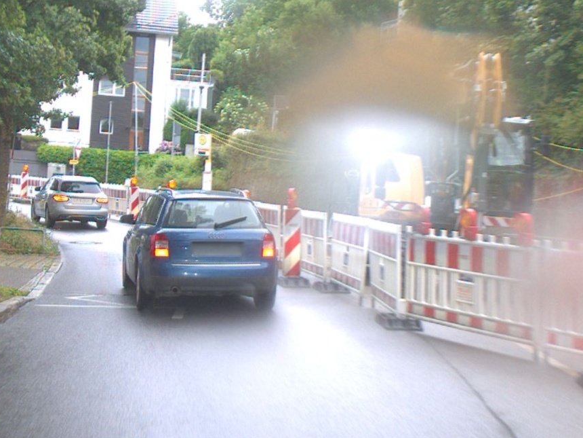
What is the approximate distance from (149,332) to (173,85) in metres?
65.1

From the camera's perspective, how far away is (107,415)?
7340mm

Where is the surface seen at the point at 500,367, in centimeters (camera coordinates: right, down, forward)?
(211, 143, 1118)

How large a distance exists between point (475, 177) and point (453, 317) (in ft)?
19.2

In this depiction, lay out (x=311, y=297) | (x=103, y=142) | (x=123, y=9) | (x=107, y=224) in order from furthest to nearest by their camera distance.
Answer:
(x=103, y=142), (x=107, y=224), (x=123, y=9), (x=311, y=297)

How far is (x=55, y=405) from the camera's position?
7.63 metres

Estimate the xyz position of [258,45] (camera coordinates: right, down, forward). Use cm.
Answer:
(-232, -1149, 7588)

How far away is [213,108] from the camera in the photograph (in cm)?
7838

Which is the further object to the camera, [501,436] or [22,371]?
[501,436]

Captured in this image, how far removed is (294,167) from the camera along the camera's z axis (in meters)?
44.7

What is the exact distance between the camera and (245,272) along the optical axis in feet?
40.7

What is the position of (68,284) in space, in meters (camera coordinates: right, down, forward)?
(-3.41, 0.94, 16.63)

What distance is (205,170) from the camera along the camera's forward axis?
51.9 meters

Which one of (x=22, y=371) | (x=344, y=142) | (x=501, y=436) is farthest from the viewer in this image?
(x=344, y=142)

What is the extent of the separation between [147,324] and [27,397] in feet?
13.2

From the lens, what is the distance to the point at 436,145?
20316 millimetres

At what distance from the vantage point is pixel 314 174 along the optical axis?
140 feet

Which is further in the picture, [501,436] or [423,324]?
[423,324]

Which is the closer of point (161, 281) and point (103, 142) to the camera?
point (161, 281)

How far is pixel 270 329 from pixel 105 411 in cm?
460

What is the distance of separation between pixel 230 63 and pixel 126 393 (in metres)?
69.8

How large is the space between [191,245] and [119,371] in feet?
11.3

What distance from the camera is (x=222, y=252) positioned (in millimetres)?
12302
